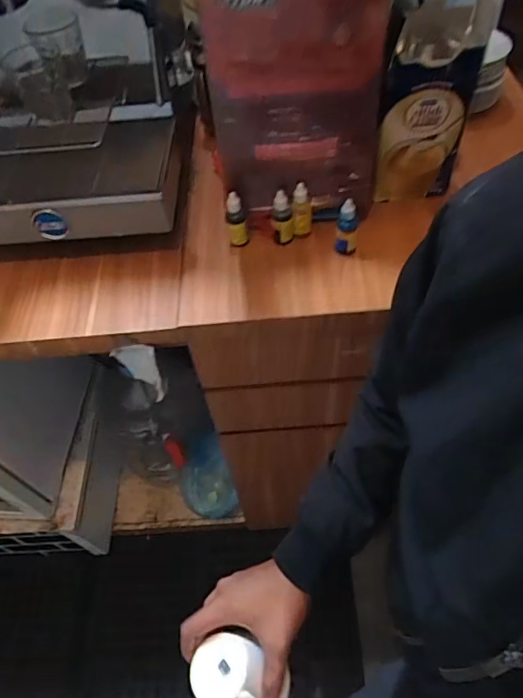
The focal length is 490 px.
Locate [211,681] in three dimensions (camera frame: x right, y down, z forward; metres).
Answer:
(-0.047, 0.317, 0.470)

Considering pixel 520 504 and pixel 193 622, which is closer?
pixel 520 504

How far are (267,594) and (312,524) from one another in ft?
0.263

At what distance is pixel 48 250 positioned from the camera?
0.733 metres

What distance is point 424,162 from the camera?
0.726 metres

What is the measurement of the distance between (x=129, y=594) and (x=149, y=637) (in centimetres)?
12.8

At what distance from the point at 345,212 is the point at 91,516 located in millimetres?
1180

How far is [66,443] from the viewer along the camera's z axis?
52.09 inches

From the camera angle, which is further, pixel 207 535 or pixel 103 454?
pixel 207 535

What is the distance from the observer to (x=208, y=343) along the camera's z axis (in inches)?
27.08

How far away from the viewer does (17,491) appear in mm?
1091

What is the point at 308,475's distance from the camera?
105.4 cm

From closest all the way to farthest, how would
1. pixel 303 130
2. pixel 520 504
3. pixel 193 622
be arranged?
pixel 520 504, pixel 193 622, pixel 303 130

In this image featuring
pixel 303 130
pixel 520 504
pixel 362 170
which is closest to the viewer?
pixel 520 504

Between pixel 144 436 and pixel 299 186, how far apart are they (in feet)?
2.645

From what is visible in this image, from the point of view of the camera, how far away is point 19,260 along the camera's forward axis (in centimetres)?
74.8

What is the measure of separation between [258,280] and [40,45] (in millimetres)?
482

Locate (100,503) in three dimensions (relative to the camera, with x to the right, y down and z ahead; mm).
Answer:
(-473, 454, 1448)

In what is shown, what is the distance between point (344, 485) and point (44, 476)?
1.054 m

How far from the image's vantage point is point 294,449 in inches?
39.17

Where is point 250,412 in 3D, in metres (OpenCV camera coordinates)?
(-0.020, 0.113, 0.871)

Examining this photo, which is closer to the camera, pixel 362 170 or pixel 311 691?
pixel 362 170

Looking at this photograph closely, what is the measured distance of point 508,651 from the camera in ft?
0.814
